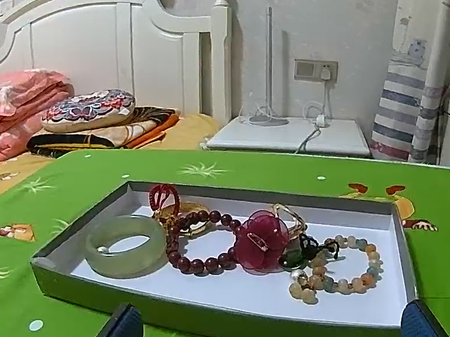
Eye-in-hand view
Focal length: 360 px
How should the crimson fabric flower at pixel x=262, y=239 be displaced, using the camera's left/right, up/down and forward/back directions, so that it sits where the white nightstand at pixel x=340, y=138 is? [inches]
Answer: 9 inches right, 11 inches up, 36 inches forward
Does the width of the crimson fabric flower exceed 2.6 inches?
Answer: No
